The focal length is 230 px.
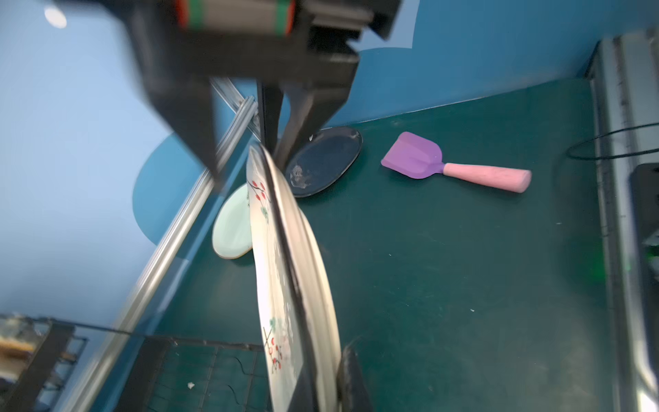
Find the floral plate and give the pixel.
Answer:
(282,267)

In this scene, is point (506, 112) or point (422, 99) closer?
point (506, 112)

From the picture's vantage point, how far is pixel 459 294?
10.83 inches

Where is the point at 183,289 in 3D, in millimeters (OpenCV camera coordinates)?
(-328, 136, 539)

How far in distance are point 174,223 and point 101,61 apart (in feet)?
1.014

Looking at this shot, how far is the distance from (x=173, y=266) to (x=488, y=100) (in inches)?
28.40

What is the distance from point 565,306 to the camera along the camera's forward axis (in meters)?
0.230

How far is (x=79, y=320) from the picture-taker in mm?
431

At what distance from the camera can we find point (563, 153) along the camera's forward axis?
0.966ft

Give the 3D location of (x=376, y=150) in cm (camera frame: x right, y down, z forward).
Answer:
(10.0, -13.7, 44.7)

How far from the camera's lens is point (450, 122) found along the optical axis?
1.304ft

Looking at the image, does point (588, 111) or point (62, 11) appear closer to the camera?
point (588, 111)

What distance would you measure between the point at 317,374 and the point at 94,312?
595mm

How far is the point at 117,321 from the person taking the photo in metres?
0.450

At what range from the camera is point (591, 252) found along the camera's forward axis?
0.786ft

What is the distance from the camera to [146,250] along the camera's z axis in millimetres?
510

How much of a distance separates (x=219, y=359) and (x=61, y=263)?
0.327m

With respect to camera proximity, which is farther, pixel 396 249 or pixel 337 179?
pixel 337 179
